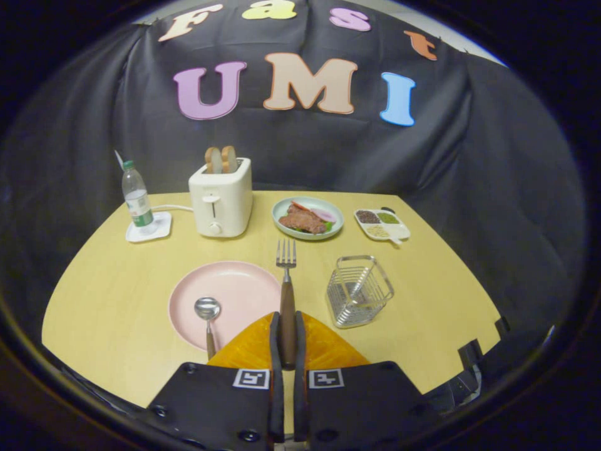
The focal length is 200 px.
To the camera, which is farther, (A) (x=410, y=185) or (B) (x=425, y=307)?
(A) (x=410, y=185)

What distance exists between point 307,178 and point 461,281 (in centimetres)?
71.3

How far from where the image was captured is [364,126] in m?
0.72

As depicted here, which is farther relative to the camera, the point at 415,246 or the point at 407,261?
the point at 415,246

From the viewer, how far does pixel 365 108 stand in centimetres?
67.5

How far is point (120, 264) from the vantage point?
339 mm

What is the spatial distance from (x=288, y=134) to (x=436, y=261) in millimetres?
717

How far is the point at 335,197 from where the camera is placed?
30.48 inches

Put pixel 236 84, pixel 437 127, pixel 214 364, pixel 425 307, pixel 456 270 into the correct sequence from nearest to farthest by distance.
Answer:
1. pixel 214 364
2. pixel 425 307
3. pixel 456 270
4. pixel 236 84
5. pixel 437 127

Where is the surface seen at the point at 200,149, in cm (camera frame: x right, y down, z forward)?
(-40.8, -36.6, 71.9)

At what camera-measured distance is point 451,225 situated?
845mm

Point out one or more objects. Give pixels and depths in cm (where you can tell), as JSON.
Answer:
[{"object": "spoon", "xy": [208, 313], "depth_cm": 28.6}, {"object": "small divided dish", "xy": [382, 224], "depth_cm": 60.0}, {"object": "white toaster", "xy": [220, 199], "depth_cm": 40.8}, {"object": "pink plate", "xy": [236, 288], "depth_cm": 35.0}, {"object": "wire cutlery holder", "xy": [357, 290]}, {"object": "water bottle", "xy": [137, 200]}]

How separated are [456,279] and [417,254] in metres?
0.14

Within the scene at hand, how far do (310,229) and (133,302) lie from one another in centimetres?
44.5

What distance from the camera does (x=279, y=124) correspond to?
0.71 metres

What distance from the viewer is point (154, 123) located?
0.60 metres

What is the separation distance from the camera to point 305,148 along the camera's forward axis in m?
0.77

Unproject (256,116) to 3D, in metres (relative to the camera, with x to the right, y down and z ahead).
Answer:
(-0.161, -0.485, 0.677)
